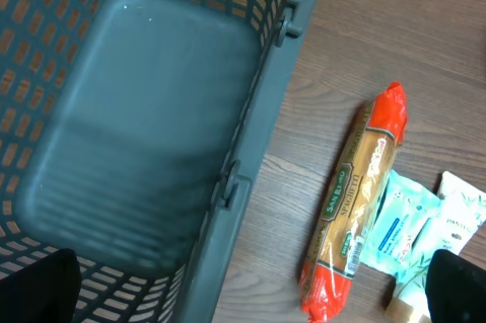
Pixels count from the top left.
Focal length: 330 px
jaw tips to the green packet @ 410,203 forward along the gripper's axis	28.2 centimetres
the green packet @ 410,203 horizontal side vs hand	right
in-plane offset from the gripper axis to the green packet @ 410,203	right by 21.0 centimetres and down by 17.5 centimetres
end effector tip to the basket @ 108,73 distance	41.9 centimetres
